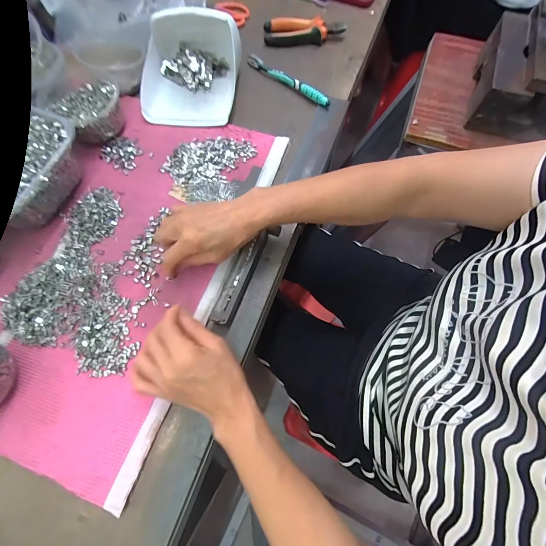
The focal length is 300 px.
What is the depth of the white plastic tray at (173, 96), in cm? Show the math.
Edges: (190, 6), (190, 127)
True size across the view ≈ 19.6 cm
Size in the image = 127 - 6 = 121 px
Distance = focal length · true size / size in the image = 300 · 19.6 / 121 = 48.6 cm
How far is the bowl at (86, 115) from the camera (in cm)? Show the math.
Edges: (55, 113), (114, 84)
True size across the view ≈ 10.4 cm
Size in the image = √((114 - 55)² + (113 - 84)²) = 66 px
Distance = focal length · true size / size in the image = 300 · 10.4 / 66 = 47.3 cm
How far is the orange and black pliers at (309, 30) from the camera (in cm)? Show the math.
Edges: (263, 29), (346, 29)
True size across the view ≈ 15.6 cm
Size in the image = 346 - 263 = 83 px
Distance = focal length · true size / size in the image = 300 · 15.6 / 83 = 56.4 cm
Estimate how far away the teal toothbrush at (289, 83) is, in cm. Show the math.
Edges: (248, 57), (330, 105)
True size across the view ≈ 16.7 cm
Size in the image = √((330 - 248)² + (105 - 57)²) = 95 px
Distance = focal length · true size / size in the image = 300 · 16.7 / 95 = 52.7 cm
